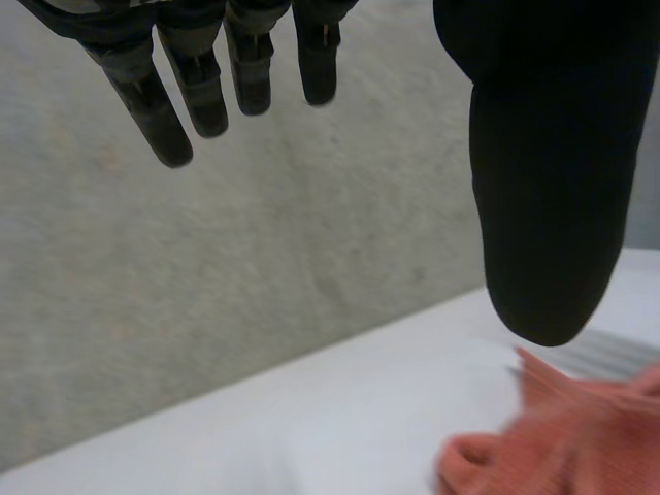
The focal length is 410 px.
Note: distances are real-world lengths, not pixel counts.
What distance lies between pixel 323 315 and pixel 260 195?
23.9cm

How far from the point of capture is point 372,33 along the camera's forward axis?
0.720 m

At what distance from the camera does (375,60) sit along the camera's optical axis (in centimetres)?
72.6

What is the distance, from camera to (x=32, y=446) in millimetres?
600

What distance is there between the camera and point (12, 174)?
1.858ft

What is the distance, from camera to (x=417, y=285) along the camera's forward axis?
0.788 m

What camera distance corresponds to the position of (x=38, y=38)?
56.4 centimetres

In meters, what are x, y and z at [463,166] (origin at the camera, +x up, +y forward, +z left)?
(0.168, 0.802, -0.263)

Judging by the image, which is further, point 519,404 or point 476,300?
point 476,300

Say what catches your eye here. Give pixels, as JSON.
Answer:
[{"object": "cloth", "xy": [567, 439]}]

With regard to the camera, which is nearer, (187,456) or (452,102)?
(187,456)

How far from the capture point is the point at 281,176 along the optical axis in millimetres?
687

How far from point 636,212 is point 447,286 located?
0.554 meters

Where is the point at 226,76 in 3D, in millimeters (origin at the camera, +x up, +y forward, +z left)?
(279, 645, 167)

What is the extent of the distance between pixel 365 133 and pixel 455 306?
14.46 inches

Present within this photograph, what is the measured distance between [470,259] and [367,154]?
30.5cm

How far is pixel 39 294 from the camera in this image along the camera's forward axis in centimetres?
58.8

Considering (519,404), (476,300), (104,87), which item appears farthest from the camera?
(476,300)
